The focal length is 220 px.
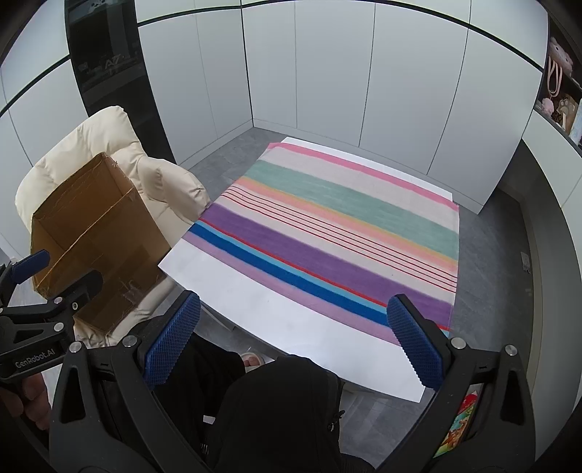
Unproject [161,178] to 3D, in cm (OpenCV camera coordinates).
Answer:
(-34.3, -13.3, 50.7)

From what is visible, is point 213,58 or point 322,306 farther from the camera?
point 213,58

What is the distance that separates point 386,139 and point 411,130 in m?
0.177

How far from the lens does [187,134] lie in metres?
1.227

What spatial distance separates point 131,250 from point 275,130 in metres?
1.536

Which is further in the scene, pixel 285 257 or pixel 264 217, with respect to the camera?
pixel 264 217

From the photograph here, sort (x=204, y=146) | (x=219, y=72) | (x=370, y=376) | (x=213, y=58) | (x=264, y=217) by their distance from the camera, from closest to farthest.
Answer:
(x=370, y=376) → (x=264, y=217) → (x=213, y=58) → (x=219, y=72) → (x=204, y=146)

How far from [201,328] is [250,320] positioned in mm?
573

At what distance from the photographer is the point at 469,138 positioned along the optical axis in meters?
0.844

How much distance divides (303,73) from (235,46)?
21.35 inches

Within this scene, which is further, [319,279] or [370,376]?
[319,279]

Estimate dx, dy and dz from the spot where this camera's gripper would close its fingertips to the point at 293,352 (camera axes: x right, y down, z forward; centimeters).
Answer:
(0.0, 15.2, 17.8)

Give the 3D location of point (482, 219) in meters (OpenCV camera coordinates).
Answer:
(1.233, -0.067, 1.057)

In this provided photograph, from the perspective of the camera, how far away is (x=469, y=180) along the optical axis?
99.2 cm

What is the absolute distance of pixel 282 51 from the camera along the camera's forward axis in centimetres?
109.5

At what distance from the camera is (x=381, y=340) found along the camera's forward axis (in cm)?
31.0

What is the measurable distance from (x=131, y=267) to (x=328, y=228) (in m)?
0.406

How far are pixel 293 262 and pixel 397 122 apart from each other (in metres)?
1.106

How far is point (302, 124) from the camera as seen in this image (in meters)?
1.457

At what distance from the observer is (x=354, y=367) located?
11.27 inches

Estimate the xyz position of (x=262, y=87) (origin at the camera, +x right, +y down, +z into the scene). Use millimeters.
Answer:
(-216, -1032, 1390)

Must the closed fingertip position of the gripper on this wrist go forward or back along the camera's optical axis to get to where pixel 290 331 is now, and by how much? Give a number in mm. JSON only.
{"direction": "forward", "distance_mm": 199}

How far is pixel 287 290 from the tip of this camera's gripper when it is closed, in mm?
253

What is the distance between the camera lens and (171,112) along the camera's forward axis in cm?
104.9

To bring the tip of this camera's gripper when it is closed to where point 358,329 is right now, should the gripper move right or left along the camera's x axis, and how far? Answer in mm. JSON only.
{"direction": "right", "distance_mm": 105}

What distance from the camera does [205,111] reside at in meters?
1.253

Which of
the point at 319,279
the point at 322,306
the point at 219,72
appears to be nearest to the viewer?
the point at 322,306
